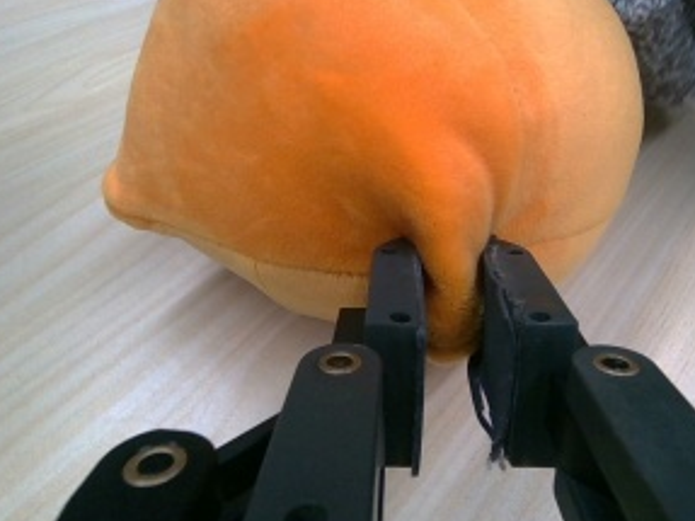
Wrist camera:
Operator: depth from camera for the spot at pixel (260, 359)
Robot: I'd say 15.9 centimeters.
Operator: please estimate depth for the spot at pixel (265, 107)
Robot: The camera is 8.9 centimeters from the spot at pixel (265, 107).
Operator: Distance of the spot at pixel (168, 199) from camera < 20 centimeters? (yes/no)
Robot: Yes
Operator: Camera-to-spot at pixel (492, 362) range?
Robot: I'd say 8.1 centimeters.
Operator: depth of the spot at pixel (391, 478)
Robot: It's roughly 13.6 centimeters from the lens.
Operator: Along the viewing direction, how far away is the spot at pixel (141, 267)?
Robot: I'd estimate 18.1 centimeters.
